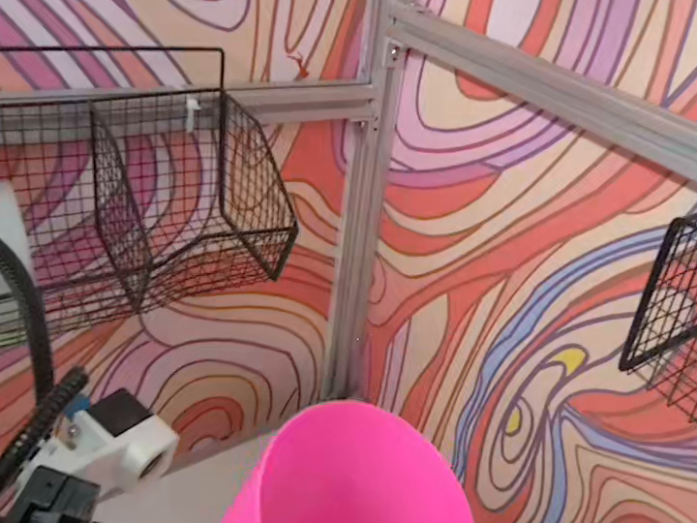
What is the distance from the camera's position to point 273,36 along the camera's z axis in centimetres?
64.9

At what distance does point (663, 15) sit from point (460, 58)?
0.601ft

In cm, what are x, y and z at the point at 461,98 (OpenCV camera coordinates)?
(11.7, -15.5, 66.0)

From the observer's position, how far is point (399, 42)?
2.220 ft

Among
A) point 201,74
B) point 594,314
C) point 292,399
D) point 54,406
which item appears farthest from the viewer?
point 292,399

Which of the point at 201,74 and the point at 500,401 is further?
the point at 500,401

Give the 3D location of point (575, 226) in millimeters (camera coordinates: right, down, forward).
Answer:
(208, -30, 575)

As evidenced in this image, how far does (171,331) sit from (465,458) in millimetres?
358

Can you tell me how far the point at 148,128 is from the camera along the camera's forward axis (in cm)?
58.9

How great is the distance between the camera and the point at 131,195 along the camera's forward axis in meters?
0.60

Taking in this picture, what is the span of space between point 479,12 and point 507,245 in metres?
0.21

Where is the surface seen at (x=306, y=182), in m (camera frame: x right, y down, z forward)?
(-0.045, -0.083, 0.748)

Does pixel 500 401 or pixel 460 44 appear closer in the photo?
pixel 460 44

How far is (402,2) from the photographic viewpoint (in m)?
0.67

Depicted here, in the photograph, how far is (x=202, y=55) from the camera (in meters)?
0.61

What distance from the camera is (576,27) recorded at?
1.772 ft

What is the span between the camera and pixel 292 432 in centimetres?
22.8

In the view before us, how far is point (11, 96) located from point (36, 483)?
34.1 cm

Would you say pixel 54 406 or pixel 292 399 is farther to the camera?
pixel 292 399

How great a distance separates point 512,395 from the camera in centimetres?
67.0

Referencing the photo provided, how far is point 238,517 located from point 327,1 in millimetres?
556

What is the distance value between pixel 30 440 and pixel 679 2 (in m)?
0.50

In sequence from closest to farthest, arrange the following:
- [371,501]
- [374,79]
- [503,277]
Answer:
[371,501] → [503,277] → [374,79]
